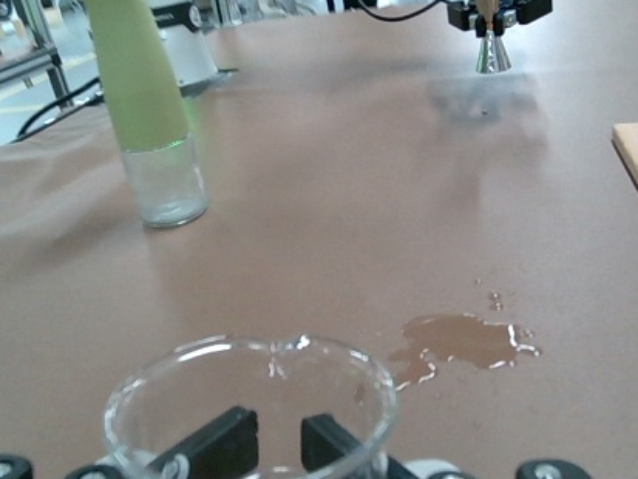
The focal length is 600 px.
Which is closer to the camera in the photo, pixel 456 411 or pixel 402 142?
pixel 456 411

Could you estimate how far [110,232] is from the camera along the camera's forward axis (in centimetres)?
60.6

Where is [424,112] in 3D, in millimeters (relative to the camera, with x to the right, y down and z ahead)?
(141, -172, 795)

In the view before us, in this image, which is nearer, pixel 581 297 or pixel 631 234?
pixel 581 297

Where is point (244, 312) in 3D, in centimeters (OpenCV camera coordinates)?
(-5.5, 5.4, 45.1)

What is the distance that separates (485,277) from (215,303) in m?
0.206

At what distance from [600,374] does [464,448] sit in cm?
9.6

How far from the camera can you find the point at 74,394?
1.307 ft

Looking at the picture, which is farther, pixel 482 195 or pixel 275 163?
pixel 275 163

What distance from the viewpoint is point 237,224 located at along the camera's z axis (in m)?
0.581

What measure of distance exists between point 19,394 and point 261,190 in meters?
0.316

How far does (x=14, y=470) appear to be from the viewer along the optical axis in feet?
0.342

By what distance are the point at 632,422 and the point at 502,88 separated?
0.612 meters

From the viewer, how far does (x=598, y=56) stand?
91.1 centimetres

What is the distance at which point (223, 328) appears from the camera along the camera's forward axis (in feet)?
1.435

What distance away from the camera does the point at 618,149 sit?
59.3 cm

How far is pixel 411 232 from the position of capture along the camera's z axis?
0.520 m

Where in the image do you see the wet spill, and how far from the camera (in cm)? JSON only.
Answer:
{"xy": [468, 340], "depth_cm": 38.8}
